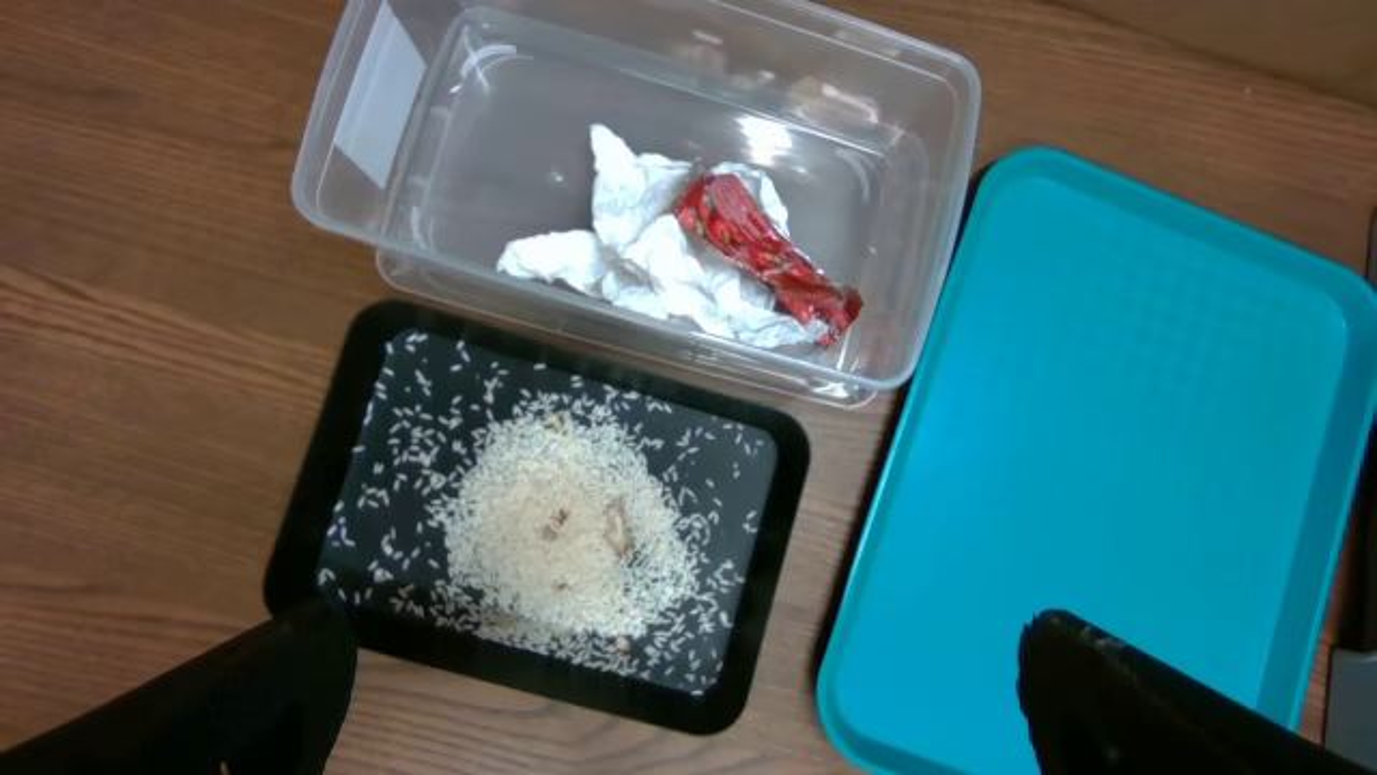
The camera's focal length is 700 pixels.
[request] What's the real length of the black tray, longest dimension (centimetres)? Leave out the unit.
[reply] 28.7
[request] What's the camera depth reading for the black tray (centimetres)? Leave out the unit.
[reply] 40.8
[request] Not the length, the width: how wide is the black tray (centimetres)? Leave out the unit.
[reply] 19.9
